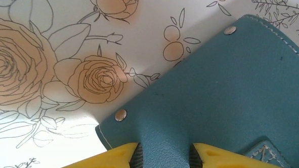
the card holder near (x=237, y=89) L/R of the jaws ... right
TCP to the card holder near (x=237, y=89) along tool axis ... 1.5 centimeters
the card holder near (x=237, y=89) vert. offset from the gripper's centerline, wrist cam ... up by 2.5 centimeters
